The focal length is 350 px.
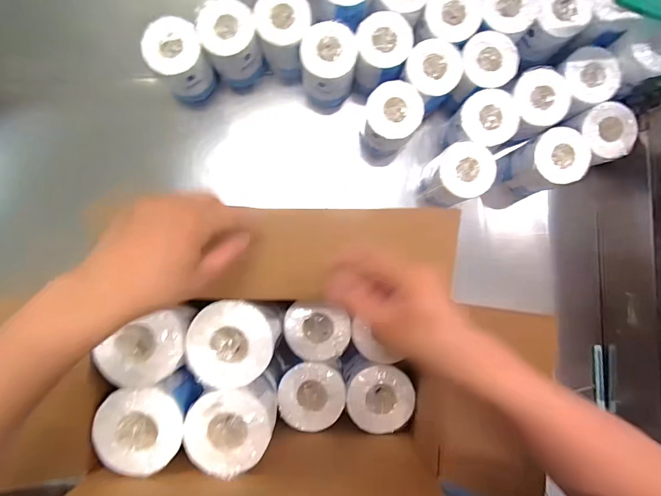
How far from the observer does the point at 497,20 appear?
2.129ft

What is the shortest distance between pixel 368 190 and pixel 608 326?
1.916ft

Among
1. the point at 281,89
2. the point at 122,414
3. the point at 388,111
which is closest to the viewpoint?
the point at 122,414

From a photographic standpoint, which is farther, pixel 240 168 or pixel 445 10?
pixel 240 168

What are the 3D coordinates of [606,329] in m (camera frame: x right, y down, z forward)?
(0.573, 0.172, 0.744)

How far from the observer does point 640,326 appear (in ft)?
2.15

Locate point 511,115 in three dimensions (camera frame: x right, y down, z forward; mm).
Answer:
(313, -229, 637)

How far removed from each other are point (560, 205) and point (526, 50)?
344 millimetres

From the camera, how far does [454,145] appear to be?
2.062 feet

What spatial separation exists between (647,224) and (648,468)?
0.55 metres

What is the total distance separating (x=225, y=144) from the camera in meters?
0.79

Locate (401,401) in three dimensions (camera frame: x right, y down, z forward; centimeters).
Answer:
(10.0, 22.1, 49.8)

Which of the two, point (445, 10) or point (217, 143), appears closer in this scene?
point (445, 10)

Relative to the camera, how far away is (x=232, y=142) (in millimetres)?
797

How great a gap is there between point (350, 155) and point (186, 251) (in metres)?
0.65

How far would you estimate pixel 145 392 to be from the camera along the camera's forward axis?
1.238 feet

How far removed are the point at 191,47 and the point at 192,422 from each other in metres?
0.59

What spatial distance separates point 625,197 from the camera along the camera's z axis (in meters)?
0.69

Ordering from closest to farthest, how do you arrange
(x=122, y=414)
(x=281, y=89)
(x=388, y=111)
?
(x=122, y=414) < (x=388, y=111) < (x=281, y=89)

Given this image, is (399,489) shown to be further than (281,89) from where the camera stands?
No

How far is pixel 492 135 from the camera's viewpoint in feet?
2.09

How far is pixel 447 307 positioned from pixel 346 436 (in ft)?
1.05

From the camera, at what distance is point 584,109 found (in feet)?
2.14
